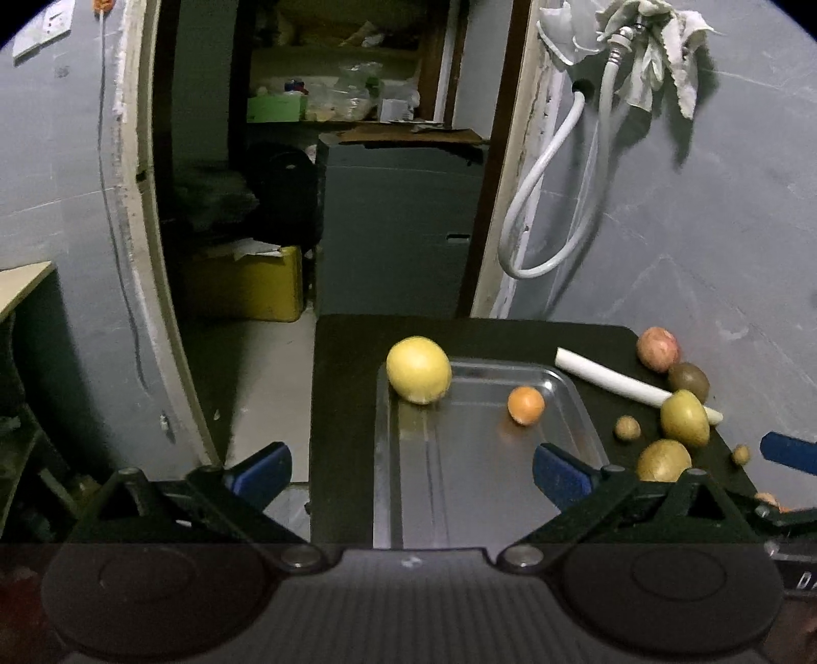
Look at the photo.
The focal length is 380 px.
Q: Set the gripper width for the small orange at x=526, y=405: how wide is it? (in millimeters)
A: Close to 36 mm.
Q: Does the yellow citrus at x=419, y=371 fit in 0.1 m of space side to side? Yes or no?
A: Yes.
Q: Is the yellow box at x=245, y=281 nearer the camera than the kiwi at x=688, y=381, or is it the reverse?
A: The kiwi.
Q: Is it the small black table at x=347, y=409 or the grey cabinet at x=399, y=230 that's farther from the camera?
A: The more distant is the grey cabinet.
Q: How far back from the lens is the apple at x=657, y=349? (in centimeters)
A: About 42.7 cm from the camera.
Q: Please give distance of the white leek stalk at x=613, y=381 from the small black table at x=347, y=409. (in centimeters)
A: ~29.4 cm
